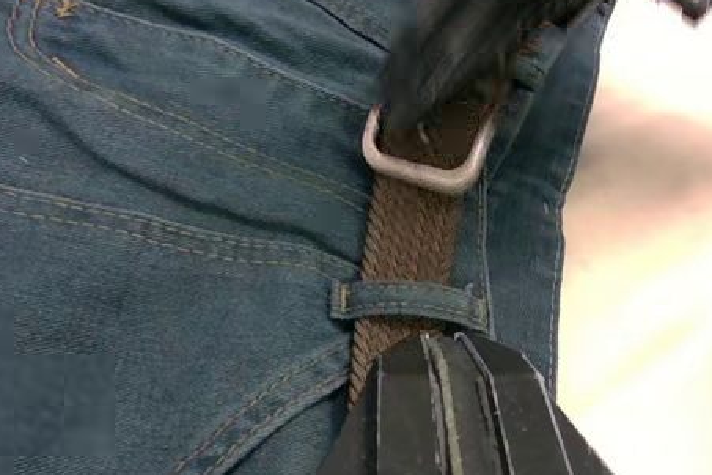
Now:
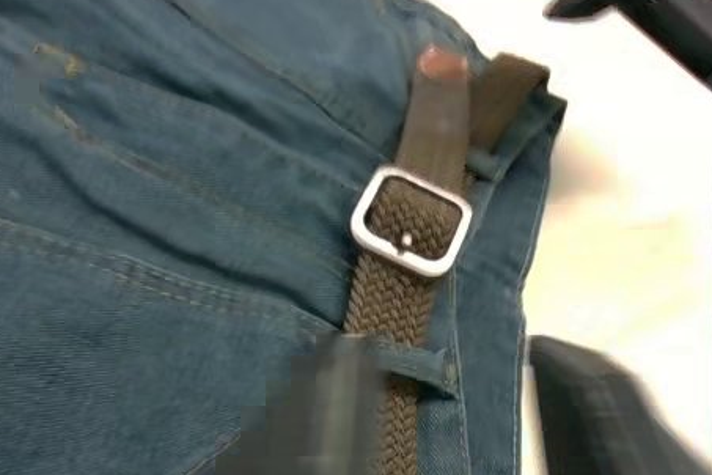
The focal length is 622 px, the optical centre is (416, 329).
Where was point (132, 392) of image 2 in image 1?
[158, 354]
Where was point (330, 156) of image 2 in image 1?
[345, 74]
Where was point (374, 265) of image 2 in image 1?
[392, 188]
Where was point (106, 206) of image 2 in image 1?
[115, 163]
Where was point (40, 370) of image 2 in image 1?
[67, 341]
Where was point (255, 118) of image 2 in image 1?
[262, 42]
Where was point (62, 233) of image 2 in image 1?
[74, 197]
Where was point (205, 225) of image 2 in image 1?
[216, 170]
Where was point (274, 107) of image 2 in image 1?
[281, 26]
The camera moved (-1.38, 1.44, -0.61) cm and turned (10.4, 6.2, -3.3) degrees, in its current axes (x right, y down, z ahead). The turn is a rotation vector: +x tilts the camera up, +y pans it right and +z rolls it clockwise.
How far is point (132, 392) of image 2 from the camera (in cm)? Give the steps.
Same point in image 1: (158, 354)
Lens distortion: small
With the camera's turn undone = (158, 354) rotated by (-10.4, -6.2, 3.3) degrees = (63, 455)
Shift in x = 63 - 132 = -69 px
Pixels from centre = 63 - 416 = -353 px
Depth = (focal length · move right - pixels from centre · move ahead) / shift = (622 · (-1.38) - (-353) · (-0.61)) / (-69) = (-858.36 - 215.33) / (-69) = -1073.69 / (-69) = 15.6 cm
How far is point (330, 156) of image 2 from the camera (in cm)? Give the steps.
Same point in image 1: (345, 74)
Lens distortion: small
With the camera's turn undone = (345, 74) rotated by (-10.4, -6.2, 3.3) degrees = (293, 190)
Shift in x = 293 - 330 = -37 px
Pixels from centre = 293 - 416 = -123 px
Depth = (focal length · move right - pixels from centre · move ahead) / shift = (622 · (-1.38) - (-123) · (-0.61)) / (-37) = (-858.36 - 75.03) / (-37) = -933.39 / (-37) = 25.2 cm
